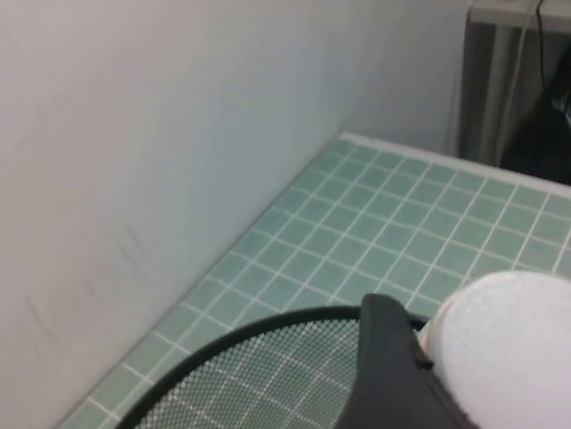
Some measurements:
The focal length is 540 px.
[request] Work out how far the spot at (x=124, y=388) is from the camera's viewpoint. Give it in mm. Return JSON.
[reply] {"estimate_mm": 565}
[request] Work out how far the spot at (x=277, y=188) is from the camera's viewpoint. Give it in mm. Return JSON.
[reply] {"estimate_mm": 745}
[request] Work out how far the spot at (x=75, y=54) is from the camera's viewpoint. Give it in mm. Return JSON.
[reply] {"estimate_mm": 439}
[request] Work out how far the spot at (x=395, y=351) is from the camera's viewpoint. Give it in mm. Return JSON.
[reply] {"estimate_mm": 86}
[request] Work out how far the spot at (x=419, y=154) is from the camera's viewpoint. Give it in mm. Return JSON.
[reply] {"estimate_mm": 749}
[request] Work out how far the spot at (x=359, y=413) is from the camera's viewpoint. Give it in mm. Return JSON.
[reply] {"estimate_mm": 67}
